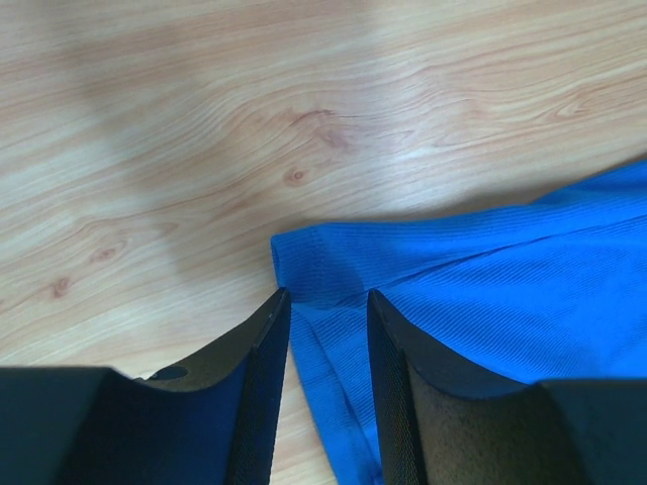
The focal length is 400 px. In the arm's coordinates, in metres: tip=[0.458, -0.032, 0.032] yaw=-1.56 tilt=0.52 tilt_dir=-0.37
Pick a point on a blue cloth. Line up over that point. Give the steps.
Blue cloth: pixel (533, 290)
Spot straight below the gripper: (321, 285)
Error right in the image: about 0.102 m
Error up in the image: about -0.015 m
Image right, in the arm's axes = (cos(yaw), sin(yaw)) = (cos(-1.56), sin(-1.56)) = (0.011, -1.000)
Image up, in the arm's axes = (-sin(yaw), cos(yaw)) = (1.000, 0.011)
Move = error right * image right + error up * image up = 0.102 * (0.011, -1.000) + (-0.015) * (1.000, 0.011) = (-0.014, -0.102) m
Target = tip + move = (0.458, -0.032) + (-0.014, -0.102) = (0.444, -0.134) m
Length of the move = sqrt((-0.014)^2 + (-0.102)^2) = 0.103 m
Lined up already (within 0.02 m)? 0.103 >= 0.02, so no
